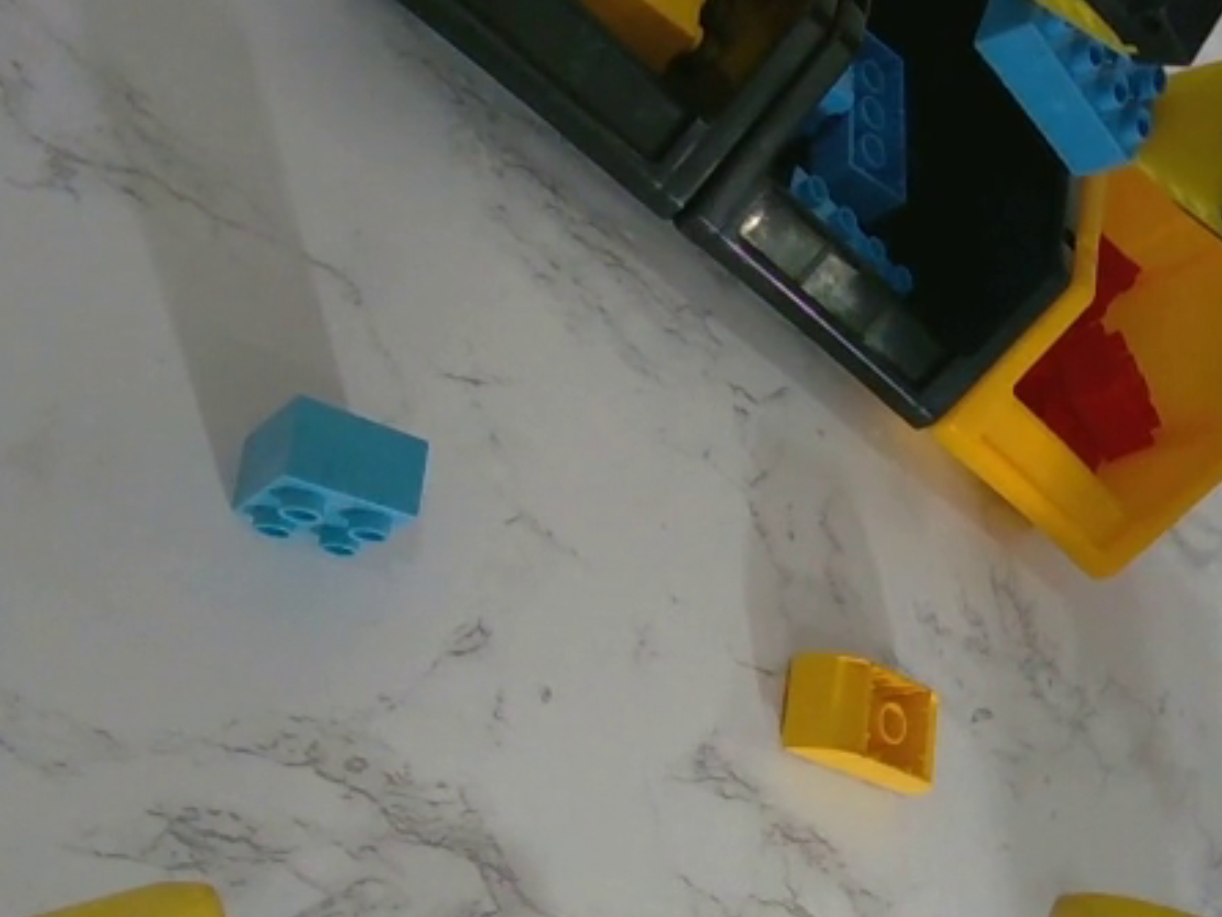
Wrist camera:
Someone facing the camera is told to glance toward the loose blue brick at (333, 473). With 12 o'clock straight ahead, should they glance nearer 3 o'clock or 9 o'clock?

3 o'clock

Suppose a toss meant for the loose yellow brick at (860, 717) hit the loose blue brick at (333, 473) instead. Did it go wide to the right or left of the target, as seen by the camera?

Left

